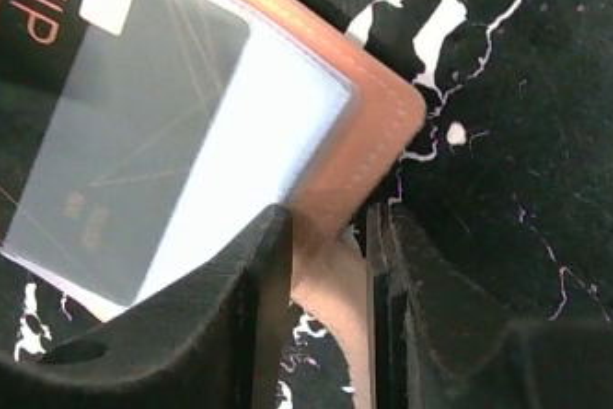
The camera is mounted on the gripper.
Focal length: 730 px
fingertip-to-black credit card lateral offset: Left 4.7 centimetres.
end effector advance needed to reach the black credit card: 2.5 centimetres.
